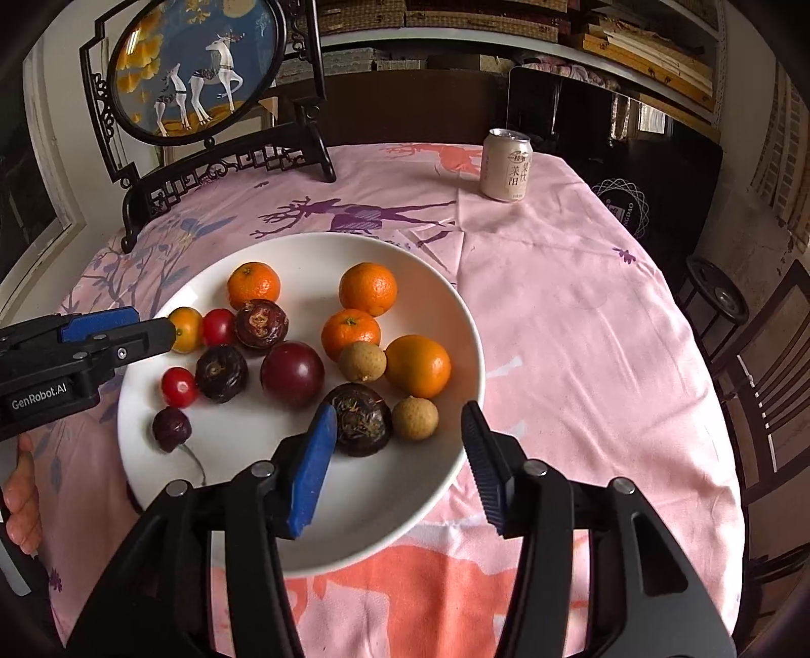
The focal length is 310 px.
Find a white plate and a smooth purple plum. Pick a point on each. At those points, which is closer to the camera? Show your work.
White plate: pixel (211, 273), depth ≈ 23.5 cm
Smooth purple plum: pixel (293, 373), depth ≈ 16.4 cm
Comparison: 16.4 < 23.5
Closer to the camera: smooth purple plum
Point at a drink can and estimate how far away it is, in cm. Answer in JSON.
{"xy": [506, 163], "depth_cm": 32.4}
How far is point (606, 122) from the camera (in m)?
1.556
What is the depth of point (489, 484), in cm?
8.0
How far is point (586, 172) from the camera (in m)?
1.797
